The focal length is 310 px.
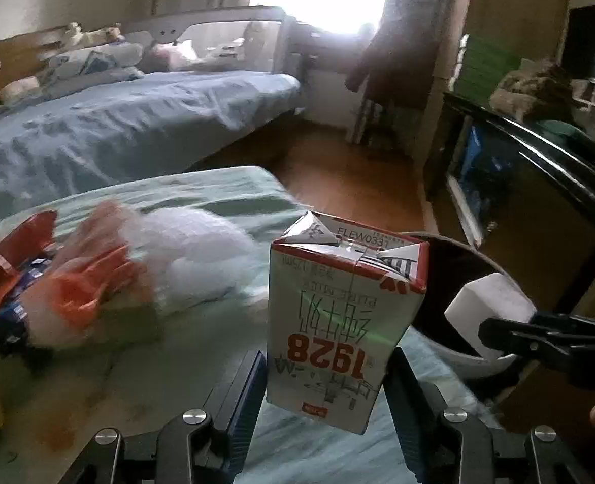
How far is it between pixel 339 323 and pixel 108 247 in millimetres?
154

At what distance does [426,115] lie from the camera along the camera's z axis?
170.9 cm

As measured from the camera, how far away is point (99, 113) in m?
0.554

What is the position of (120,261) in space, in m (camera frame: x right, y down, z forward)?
(-0.107, 0.009, 0.172)

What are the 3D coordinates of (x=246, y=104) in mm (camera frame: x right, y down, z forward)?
(-191, -498, 1078)

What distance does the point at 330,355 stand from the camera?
0.100 metres

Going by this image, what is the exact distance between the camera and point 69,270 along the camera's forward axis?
15.7 centimetres

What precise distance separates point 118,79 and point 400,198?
5.294ft

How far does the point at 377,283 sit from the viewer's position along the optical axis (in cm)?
8.4

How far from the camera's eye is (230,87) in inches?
40.50

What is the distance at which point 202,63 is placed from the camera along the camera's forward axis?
1691mm

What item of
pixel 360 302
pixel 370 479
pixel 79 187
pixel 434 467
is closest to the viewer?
pixel 434 467

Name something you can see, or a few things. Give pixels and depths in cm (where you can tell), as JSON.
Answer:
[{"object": "bin", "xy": [463, 361]}, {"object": "orange bag", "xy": [82, 290], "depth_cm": 15.5}, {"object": "dark cabinet", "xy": [524, 183]}, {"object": "foam block", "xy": [488, 307]}, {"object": "green bedspread", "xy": [128, 386], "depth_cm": 16.9}, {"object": "blue bed", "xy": [107, 132], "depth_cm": 55.2}]

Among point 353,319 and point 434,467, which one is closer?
point 434,467

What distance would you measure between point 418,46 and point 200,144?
150.3 centimetres

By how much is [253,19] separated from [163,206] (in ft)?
5.720

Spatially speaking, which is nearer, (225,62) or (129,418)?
(129,418)

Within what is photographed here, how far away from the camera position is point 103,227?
18.1 centimetres
